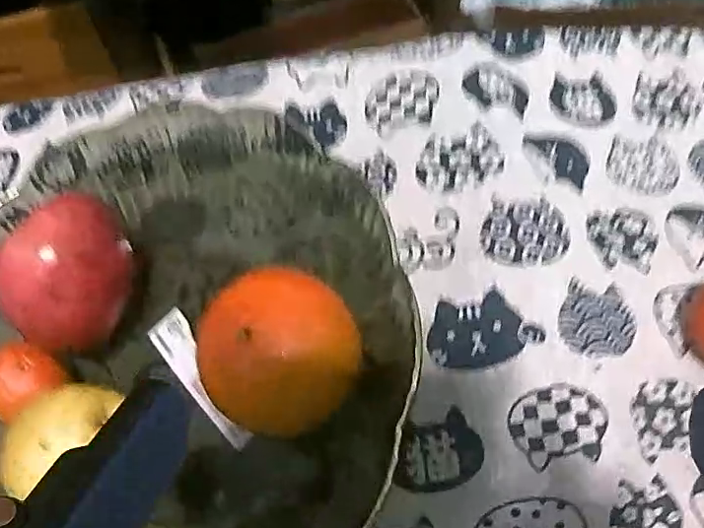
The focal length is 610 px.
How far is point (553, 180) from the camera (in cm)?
29.4
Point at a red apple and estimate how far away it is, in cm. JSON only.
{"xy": [64, 271], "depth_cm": 21.8}
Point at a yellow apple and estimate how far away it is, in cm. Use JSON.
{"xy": [64, 417], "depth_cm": 18.4}
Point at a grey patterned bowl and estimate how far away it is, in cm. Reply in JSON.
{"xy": [212, 195], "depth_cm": 30.3}
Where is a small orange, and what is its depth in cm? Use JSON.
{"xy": [278, 342], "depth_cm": 20.4}
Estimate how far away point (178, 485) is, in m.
0.23
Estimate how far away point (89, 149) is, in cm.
30.7
